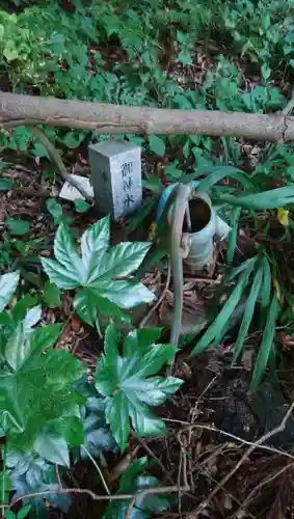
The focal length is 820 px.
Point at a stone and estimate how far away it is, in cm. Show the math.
Location: (116, 176)
Edge pixels: (111, 140), (119, 217)
Size in pixels = √((119 - 111)² + (217 - 140)²) = 77 px
True size ≈ 29.4 cm
Depth = focal length · true size / size in pixels = 820 · 29.4 / 77 = 313.1 cm
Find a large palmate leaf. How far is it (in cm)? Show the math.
Location: (134, 382)
Edge pixels: (123, 449), (136, 330)
Size in pixels = √((136 - 123)² + (449 - 330)²) = 120 px
True size ≈ 33.4 cm
Depth = focal length · true size / size in pixels = 820 · 33.4 / 120 = 228.2 cm
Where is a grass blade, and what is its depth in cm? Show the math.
Location: (248, 313)
Edge pixels: (234, 363), (262, 265)
Size in pixels = √((262 - 234)² + (363 - 265)²) = 102 px
True size ≈ 37.5 cm
Depth = focal length · true size / size in pixels = 820 · 37.5 / 102 = 301.5 cm
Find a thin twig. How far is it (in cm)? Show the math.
Location: (97, 495)
Edge pixels: (3, 506), (188, 489)
Size in pixels = √((188 - 3)² + (506 - 489)²) = 186 px
True size ≈ 48.2 cm
Depth = focal length · true size / size in pixels = 820 · 48.2 / 186 = 212.5 cm
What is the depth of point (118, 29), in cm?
412.5
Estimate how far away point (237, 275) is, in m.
3.16
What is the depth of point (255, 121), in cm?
361.6
